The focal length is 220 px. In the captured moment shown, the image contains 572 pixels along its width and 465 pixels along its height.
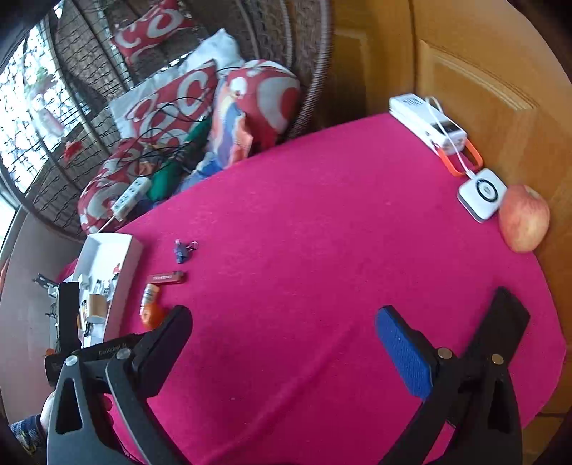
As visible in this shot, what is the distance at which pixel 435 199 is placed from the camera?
247mm

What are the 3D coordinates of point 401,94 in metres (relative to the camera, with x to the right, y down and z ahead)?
(0.241, -0.299, 0.328)

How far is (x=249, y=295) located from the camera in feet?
0.877

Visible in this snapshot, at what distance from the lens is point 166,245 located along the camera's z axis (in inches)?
13.91

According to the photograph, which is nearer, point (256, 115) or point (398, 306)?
point (398, 306)

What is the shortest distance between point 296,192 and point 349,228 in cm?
9.8

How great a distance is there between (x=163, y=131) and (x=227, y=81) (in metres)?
0.362

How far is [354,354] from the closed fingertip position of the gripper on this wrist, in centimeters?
13.3

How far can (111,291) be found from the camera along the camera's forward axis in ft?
1.135

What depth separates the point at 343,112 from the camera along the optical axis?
21.38 inches

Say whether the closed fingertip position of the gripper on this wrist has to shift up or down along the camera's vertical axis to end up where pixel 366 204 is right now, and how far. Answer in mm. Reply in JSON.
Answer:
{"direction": "up", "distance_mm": 86}

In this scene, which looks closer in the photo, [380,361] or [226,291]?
[380,361]

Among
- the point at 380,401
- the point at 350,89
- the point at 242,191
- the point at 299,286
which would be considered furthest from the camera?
the point at 350,89

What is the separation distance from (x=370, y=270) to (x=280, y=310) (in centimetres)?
11.4

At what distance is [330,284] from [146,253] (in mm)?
338

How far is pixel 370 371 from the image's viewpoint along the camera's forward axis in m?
0.188

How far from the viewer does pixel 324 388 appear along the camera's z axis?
0.193 m

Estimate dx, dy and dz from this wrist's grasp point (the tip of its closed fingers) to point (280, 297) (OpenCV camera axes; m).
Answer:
(-0.005, 0.030, 0.126)

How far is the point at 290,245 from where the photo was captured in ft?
0.932

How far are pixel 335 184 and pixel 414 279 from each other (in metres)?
0.172

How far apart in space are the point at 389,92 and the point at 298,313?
18.48 inches

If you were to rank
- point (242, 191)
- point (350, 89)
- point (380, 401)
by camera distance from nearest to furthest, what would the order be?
point (380, 401) < point (242, 191) < point (350, 89)

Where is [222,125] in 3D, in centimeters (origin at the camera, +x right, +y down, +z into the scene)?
(-13.0, -24.6, 40.8)

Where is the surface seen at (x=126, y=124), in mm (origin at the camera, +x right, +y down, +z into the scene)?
(-604, -449, 592)

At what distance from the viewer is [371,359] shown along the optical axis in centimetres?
19.4

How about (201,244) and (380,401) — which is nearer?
(380,401)

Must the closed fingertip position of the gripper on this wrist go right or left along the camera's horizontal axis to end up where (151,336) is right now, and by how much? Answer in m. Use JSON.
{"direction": "left", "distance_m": 0.057}
